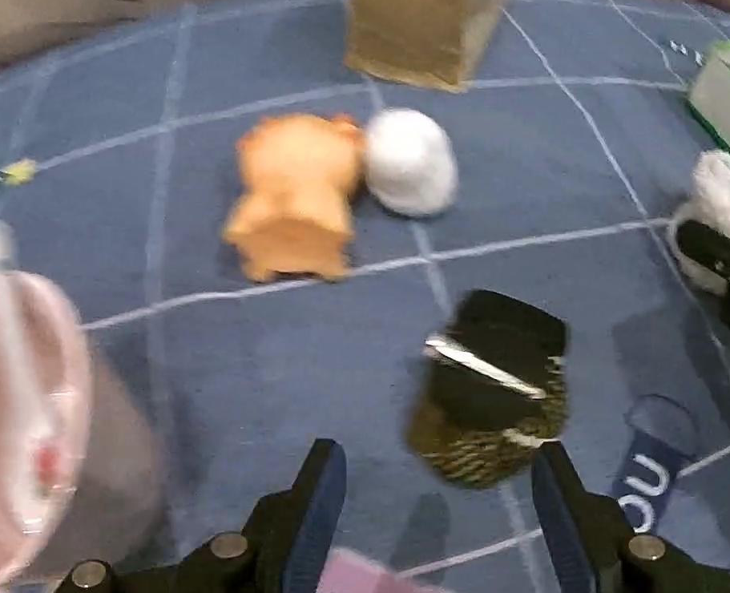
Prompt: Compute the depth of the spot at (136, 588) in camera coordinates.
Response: In this image, the depth of the spot at (136, 588) is roughly 2.8 in.

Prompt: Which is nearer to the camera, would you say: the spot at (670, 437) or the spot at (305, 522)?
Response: Between the spot at (670, 437) and the spot at (305, 522), the lens is nearest to the spot at (305, 522).

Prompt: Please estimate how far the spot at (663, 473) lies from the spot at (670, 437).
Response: Measured in 3D, the distance from the spot at (663, 473) to the spot at (670, 437) is 0.7 in.

